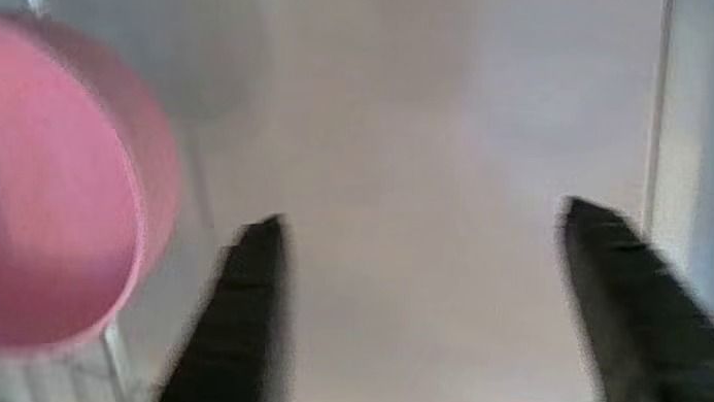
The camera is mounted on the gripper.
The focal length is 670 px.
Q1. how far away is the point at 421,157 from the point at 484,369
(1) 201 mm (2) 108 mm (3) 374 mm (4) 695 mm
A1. (2) 108 mm

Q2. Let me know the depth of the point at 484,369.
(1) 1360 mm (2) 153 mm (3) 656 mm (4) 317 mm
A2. (4) 317 mm

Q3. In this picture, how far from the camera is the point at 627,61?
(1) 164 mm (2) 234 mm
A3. (2) 234 mm

